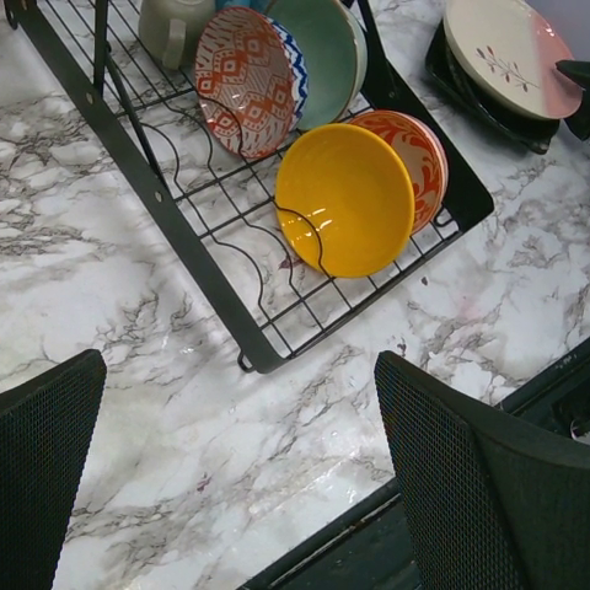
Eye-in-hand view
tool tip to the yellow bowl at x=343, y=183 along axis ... 250 millimeters
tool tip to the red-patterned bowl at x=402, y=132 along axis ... 273 millimeters
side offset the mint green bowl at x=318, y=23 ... 57 millimeters to the right
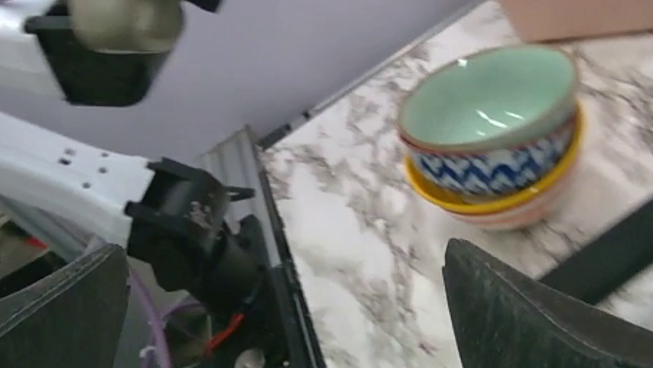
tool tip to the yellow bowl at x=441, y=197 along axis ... 155 millimeters
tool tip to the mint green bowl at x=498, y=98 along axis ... 221 millimeters
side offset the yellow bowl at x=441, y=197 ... 98 millimeters to the right
